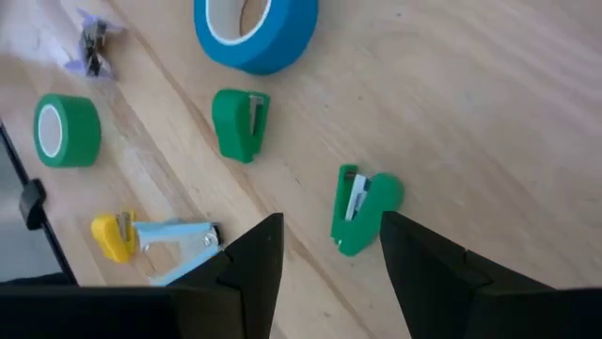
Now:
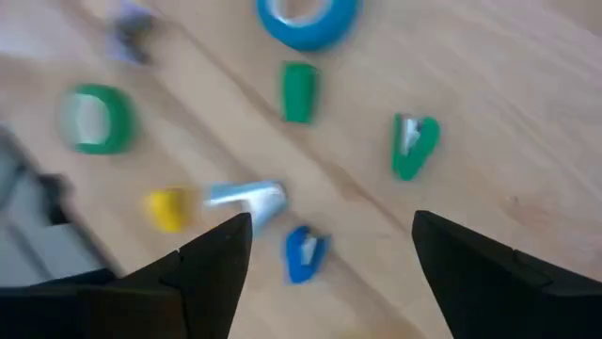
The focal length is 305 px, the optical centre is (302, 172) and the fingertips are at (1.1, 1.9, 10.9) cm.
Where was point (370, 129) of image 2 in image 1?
[317, 178]
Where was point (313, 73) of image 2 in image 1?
[261, 103]
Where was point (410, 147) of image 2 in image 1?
[355, 210]
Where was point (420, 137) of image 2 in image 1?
[368, 200]
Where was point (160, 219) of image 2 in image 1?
[107, 246]
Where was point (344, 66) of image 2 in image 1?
[295, 96]
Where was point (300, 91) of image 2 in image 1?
[235, 123]
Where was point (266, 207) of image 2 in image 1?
[197, 254]
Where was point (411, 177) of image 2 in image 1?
[355, 253]
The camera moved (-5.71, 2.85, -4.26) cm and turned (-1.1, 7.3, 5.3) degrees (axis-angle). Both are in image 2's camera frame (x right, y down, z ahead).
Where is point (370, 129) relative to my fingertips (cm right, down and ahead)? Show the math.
Same point in image 1: (317, 178)
Lens distortion: small
With the camera's turn undone = (317, 178) rotated by (1.1, -7.3, -5.3) degrees = (278, 173)
Parallax in x = 278 − 370 = -92 px
Pixels from centre = 278 − 302 = -24 px
Depth = (focal length × move right − pixels from centre × move ahead) / parallax = (305 × (-5.71) − (-24) × (-4.26)) / (-92) = (-1741.55 − 102.24) / (-92) = -1843.79 / (-92) = 20.0 cm
Right of the camera = (x − centre x) × depth / focal length = (370 − 302) × 20.0 / 305 = 4.5 cm
Down from the camera = (y − centre y) × depth / focal length = (129 − 172) × 20.0 / 305 = -2.8 cm
From the fingertips = (right, down, depth) − fingertips = (4.5, -2.8, 20.0) − (1.1, 1.9, 10.9) = (3.4, -4.7, 9.1) cm
Between the fingers? no
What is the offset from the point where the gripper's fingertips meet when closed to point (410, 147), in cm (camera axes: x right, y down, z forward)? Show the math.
Same point in image 1: (355, 210)
Lens distortion: small
With the camera's turn undone = (355, 210) rotated by (1.1, -7.3, -5.3) degrees = (319, 200)
Parallax in x = 319 − 410 = -91 px
Pixels from centre = 319 − 302 = 17 px
Depth = (focal length × move right − pixels from centre × move ahead) / parallax = (305 × (-5.71) − 17 × (-4.26)) / (-91) = (-1741.55 − (-72.42)) / (-91) = -1669.13 / (-91) = 18.3 cm
Right of the camera = (x − centre x) × depth / focal length = (410 − 302) × 18.3 / 305 = 6.5 cm
Down from the camera = (y − centre y) × depth / focal length = (147 − 172) × 18.3 / 305 = -1.5 cm
From the fingertips = (right, down, depth) − fingertips = (6.5, -1.5, 18.3) − (1.1, 1.9, 10.9) = (5.4, -3.4, 7.4) cm
Between the fingers? no
